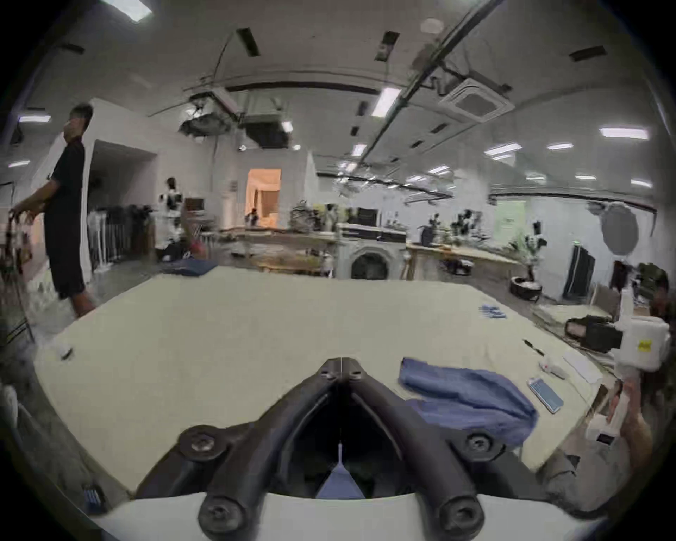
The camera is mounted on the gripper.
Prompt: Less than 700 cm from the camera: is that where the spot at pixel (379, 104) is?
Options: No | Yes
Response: Yes

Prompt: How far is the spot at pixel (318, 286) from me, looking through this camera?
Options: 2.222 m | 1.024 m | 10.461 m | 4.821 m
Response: 1.024 m

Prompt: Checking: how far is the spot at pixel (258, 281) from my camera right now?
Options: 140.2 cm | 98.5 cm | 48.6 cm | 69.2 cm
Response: 98.5 cm

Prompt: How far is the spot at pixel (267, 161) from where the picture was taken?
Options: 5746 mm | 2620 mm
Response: 5746 mm

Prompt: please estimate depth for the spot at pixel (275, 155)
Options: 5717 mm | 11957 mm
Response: 5717 mm

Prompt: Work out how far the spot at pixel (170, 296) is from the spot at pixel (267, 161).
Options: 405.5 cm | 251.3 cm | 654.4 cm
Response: 654.4 cm

